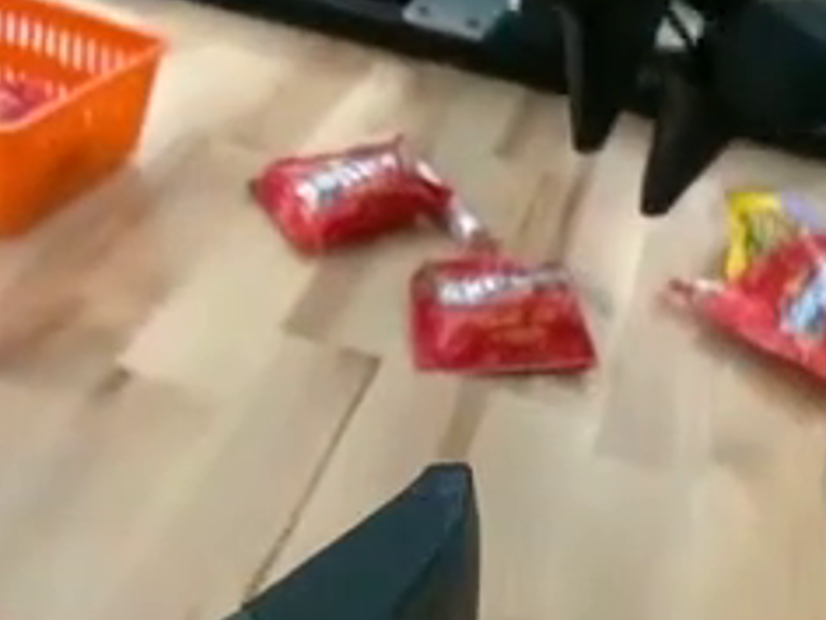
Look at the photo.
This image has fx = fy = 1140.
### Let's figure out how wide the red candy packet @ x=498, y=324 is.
7.0 centimeters wide.

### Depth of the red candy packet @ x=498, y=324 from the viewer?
Maybe 46.0 centimeters.

